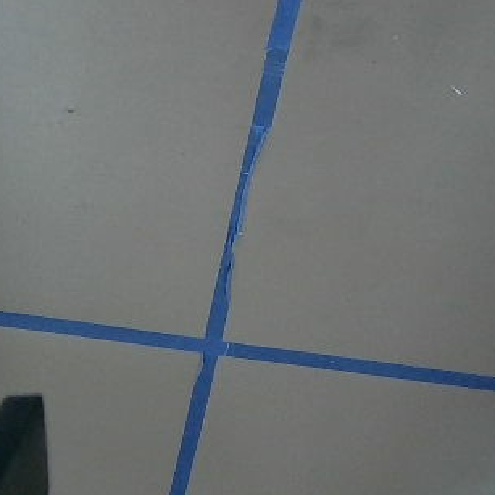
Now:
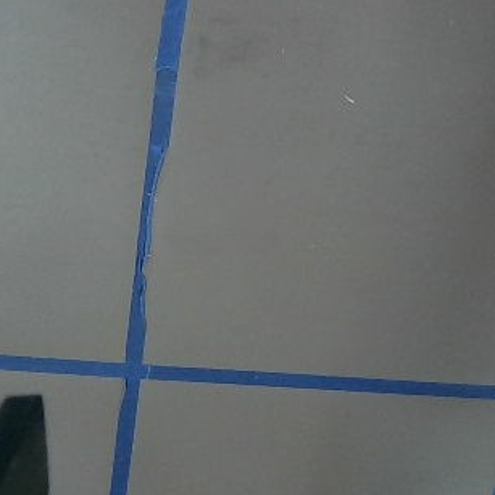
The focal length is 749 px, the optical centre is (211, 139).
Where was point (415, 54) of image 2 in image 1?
out of view
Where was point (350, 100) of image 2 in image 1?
[457, 92]
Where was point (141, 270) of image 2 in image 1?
[230, 248]
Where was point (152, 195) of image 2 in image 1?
[249, 175]
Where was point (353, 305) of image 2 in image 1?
[437, 297]
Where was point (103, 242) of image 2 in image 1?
[196, 218]
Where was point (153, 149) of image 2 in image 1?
[256, 128]
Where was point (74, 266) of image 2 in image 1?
[165, 240]
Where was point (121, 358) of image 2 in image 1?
[202, 333]
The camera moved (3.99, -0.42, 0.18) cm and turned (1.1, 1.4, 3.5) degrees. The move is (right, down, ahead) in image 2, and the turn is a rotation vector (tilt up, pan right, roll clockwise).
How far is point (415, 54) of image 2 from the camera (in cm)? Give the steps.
Match in image 1: out of view, so can't triangulate
Depth ≈ 34.7 cm
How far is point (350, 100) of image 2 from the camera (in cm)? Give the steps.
Match in image 1: (457, 92)
Lens distortion: small
With the camera's turn undone = (457, 92) rotated by (-1.1, -1.4, -3.5) degrees = (434, 92)
Disparity in x = 434 - 350 = 84 px
Pixels from centre = 434 - 211 = 223 px
Depth = (focal length * move right - pixels from centre * move ahead) / disparity = (749 * 3.99 - 223 * 0.18) / 84 = (2988.51 - 40.14) / 84 = 2948.37 / 84 = 35.1 cm
